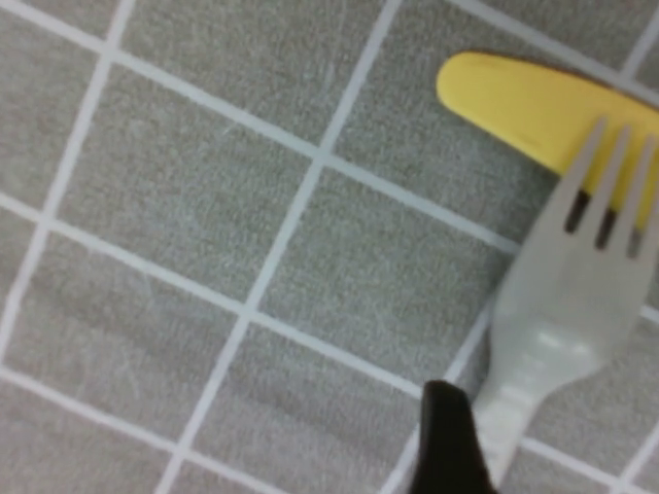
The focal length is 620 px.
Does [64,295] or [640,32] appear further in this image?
[64,295]

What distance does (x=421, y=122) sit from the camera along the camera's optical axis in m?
0.146

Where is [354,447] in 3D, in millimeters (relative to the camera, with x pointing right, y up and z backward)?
(7, -50, -167)

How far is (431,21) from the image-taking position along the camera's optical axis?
0.140 m

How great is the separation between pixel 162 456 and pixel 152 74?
0.331 ft

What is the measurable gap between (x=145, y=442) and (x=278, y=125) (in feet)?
0.306

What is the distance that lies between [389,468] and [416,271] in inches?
2.21

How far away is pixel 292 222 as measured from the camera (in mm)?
156

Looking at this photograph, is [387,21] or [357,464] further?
[357,464]

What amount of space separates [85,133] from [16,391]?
0.238ft

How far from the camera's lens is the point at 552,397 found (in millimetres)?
164

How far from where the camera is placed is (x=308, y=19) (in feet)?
0.460

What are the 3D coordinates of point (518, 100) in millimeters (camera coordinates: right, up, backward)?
(44, 37, -144)

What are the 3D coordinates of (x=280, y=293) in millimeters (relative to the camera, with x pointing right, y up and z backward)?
(-12, -9, -161)

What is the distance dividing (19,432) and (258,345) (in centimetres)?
7.1

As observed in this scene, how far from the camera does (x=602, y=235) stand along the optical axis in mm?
152

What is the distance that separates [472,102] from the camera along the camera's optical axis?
14.5 centimetres

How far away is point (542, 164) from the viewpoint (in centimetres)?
14.9

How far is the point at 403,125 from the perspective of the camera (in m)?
0.149
